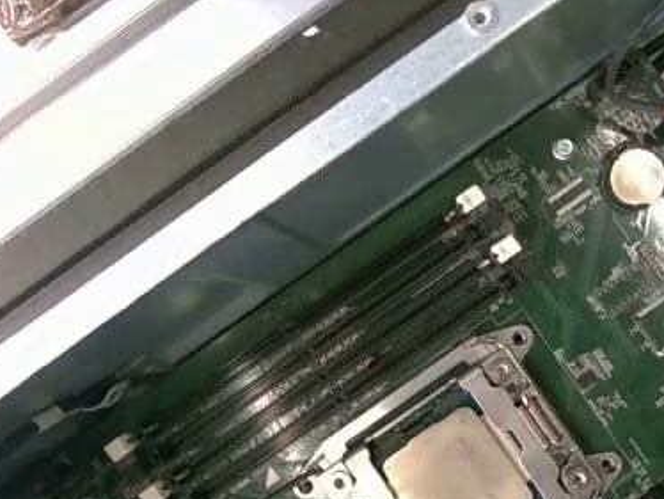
From this vantage point, how far off is point (300, 112)?
A. 40.1 centimeters B. 76.8 centimeters C. 20.9 centimeters D. 10.9 centimeters
D
Which is further off, point (387, 45) or point (341, 210)?
A. point (387, 45) B. point (341, 210)
B
Give the 3D distance separating point (249, 25) and point (343, 435).
A. 16.6 centimeters B. 11.7 centimeters
A
Which is closer: point (249, 25), point (343, 435)?
A. point (249, 25) B. point (343, 435)
B
I want to know how far point (535, 386) is from the camera.
A. 40.0 centimeters B. 24.0 centimeters
B
Depth to point (292, 379), please.
A. 25.4 centimeters B. 53.4 centimeters C. 112.2 centimeters
A
For the log: distance between point (535, 386) and point (292, 379)?
A. 17.7 centimeters B. 8.7 centimeters C. 4.2 centimeters
B
